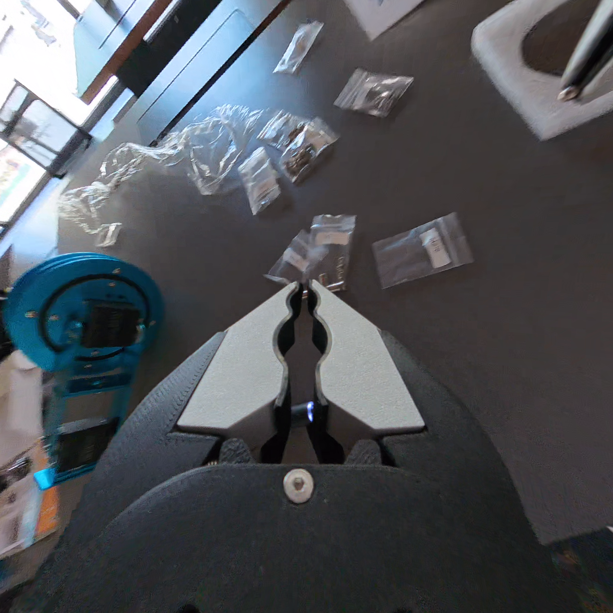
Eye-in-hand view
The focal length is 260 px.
The camera sees the spot at (455, 368) at a depth of 0.164 metres.
Along the camera's viewing axis, the spot at (565, 122) is 0.164 metres out.
From the viewpoint of this photo, the spot at (457, 424) is 0.065 metres away.
Of the spot at (460, 238) and the spot at (133, 98), the lower depth value goes to the spot at (460, 238).
